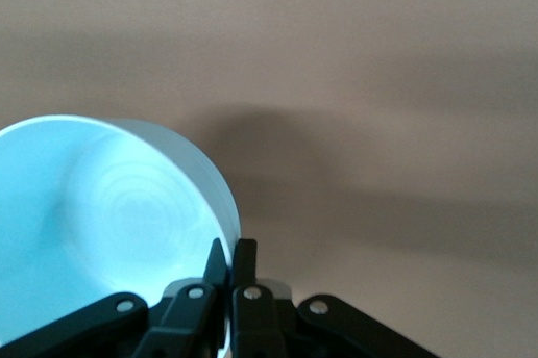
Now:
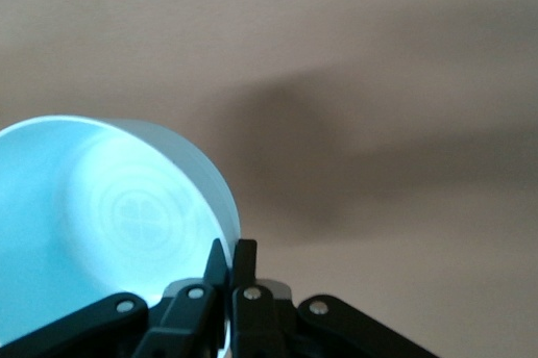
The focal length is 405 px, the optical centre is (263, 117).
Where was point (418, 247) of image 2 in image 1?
hidden
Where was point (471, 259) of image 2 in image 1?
hidden
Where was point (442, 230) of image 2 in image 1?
hidden
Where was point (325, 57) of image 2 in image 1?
[73, 55]
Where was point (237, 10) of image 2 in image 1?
out of view
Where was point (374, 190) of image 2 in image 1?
hidden
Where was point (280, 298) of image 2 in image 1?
on the gripper
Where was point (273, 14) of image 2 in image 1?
out of view
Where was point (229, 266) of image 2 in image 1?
on the gripper
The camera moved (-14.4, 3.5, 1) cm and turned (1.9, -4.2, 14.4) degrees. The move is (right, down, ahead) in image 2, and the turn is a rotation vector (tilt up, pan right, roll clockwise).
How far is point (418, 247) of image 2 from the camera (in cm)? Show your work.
In image 1: hidden, so can't triangulate
Estimated depth ≈ 27.2 cm
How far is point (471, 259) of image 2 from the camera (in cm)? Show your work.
In image 1: hidden, so can't triangulate
Estimated depth ≈ 26.5 cm
